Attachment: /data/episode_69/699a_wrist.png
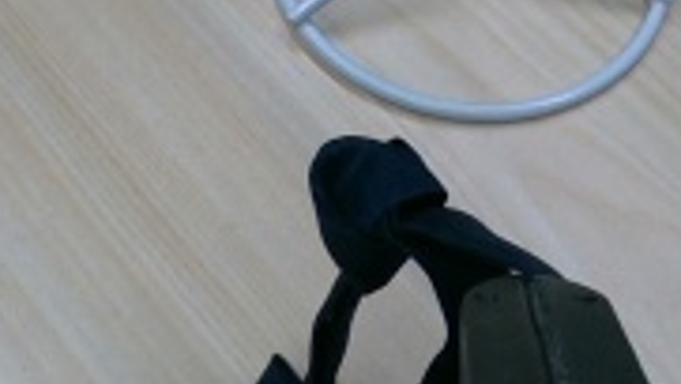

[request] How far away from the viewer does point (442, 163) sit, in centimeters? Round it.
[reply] 25
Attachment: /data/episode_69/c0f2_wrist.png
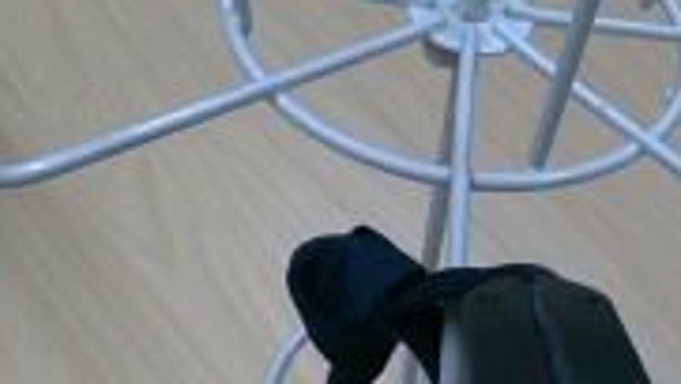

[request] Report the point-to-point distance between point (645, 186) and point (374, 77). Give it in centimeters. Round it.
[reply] 16
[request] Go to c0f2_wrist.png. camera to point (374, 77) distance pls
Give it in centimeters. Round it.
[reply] 45
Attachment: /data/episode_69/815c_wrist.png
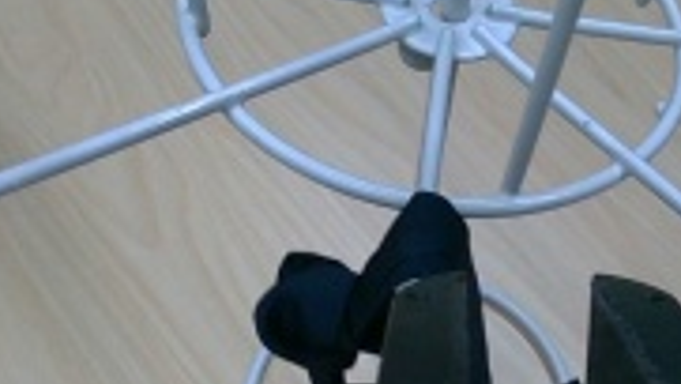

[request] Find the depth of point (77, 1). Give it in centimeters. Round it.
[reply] 46
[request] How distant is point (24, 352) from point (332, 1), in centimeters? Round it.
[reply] 24
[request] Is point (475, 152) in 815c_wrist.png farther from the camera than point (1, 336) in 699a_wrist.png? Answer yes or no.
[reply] yes
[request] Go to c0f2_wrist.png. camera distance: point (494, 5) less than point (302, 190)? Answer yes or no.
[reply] yes
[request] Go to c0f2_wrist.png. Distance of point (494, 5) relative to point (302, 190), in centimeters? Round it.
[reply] 23
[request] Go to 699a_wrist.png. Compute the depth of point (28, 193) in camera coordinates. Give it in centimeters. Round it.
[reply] 25
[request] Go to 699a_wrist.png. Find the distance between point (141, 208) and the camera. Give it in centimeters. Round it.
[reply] 25
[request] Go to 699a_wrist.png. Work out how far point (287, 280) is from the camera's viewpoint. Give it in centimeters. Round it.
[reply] 23
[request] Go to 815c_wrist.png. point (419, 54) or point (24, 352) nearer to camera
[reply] point (419, 54)
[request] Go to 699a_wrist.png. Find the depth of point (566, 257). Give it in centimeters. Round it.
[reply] 23
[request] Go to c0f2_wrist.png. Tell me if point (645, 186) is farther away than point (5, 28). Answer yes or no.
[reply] no
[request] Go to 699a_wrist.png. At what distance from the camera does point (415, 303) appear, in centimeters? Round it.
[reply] 23
